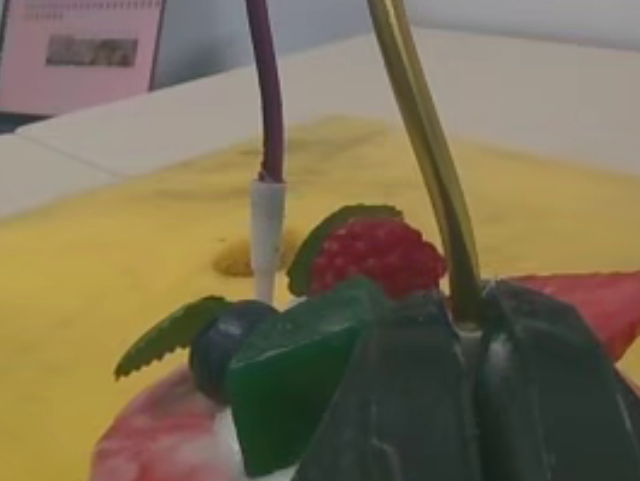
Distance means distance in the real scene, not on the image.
- Distance between the spot at x=194, y=390 and the spot at x=68, y=221 please
Reply in plain English.
- Between the spot at x=194, y=390 and the spot at x=68, y=221, the distance is 0.308 meters.
- Could you estimate how far the spot at x=505, y=158 is from the camera? Reply in plain English.
- From the lens, the spot at x=505, y=158 is about 0.461 meters away.
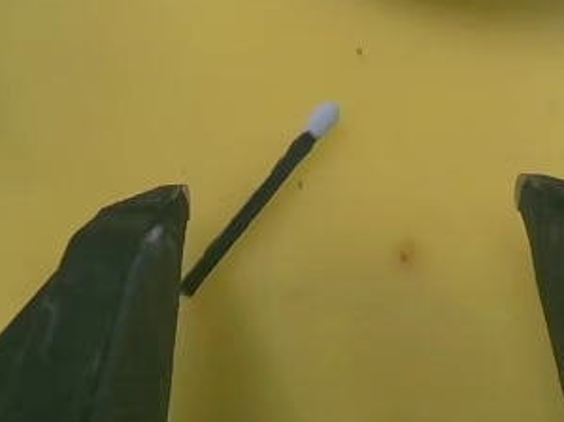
- Distance between the short dark white-tipped match at x=253, y=200 and the spot at x=419, y=402 please
Reply in plain English.
- Between the short dark white-tipped match at x=253, y=200 and the spot at x=419, y=402, the distance is 0.039 meters.
- Could you estimate how far the short dark white-tipped match at x=253, y=200 is from the camera? Reply in plain English.
- From the lens, the short dark white-tipped match at x=253, y=200 is about 0.118 meters away.
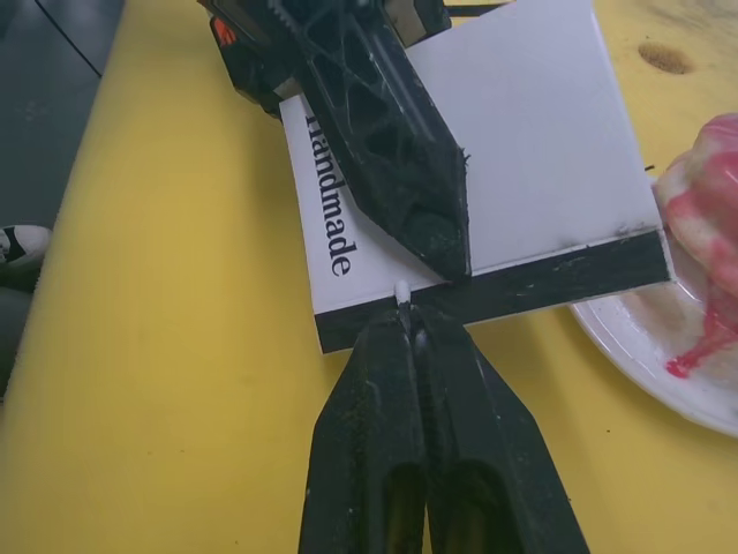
- Distance between the spot at x=531, y=152 and the black striking strip at x=552, y=284 please
Reply in plain English.
- Between the spot at x=531, y=152 and the black striking strip at x=552, y=284, the distance is 0.032 meters.
- Could you estimate how far the spot at x=566, y=429 is from the camera? Reply in plain English.
- From the lens, the spot at x=566, y=429 is about 0.144 meters away.
